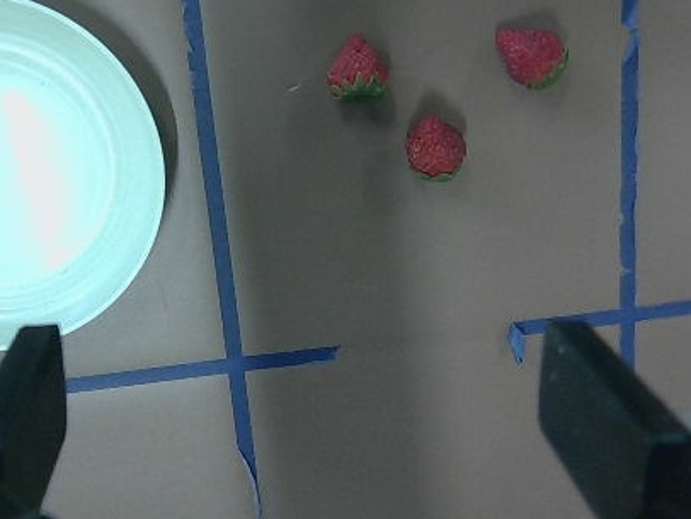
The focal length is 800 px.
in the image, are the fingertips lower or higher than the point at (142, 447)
In the image, the fingertips appear higher than the point at (142, 447).
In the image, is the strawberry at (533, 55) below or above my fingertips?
In the image, the strawberry at (533, 55) is above the fingertips.
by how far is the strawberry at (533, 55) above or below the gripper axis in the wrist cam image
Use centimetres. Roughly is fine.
In the end effector frame, the vertical misalignment between the approach axis and the strawberry at (533, 55) is 3 centimeters up.
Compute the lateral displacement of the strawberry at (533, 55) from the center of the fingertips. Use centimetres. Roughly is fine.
Seen from the wrist camera, the strawberry at (533, 55) is offset from the fingertips by 13 centimeters to the right.
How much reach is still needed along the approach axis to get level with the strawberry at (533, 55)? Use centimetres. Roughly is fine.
For the fingertips to be even with the strawberry at (533, 55), the arm must advance 27 centimeters.
